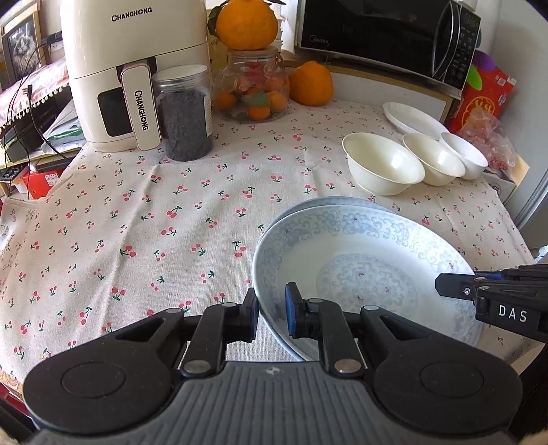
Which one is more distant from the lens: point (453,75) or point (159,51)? Point (453,75)
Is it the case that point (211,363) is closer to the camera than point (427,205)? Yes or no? Yes
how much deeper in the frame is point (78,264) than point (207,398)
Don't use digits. Six inches
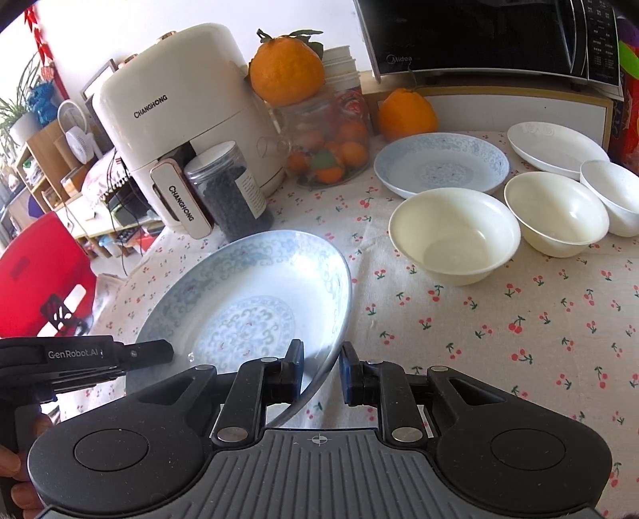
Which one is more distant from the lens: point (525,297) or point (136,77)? Point (136,77)
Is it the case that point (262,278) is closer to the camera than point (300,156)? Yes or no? Yes
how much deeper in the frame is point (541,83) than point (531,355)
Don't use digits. Six inches
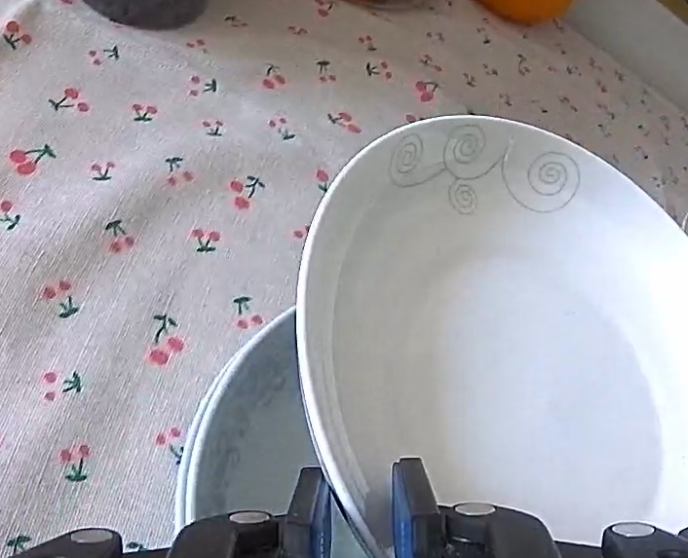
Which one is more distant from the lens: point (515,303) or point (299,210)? Point (299,210)
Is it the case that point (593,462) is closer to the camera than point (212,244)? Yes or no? Yes
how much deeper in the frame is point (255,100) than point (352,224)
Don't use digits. Five inches
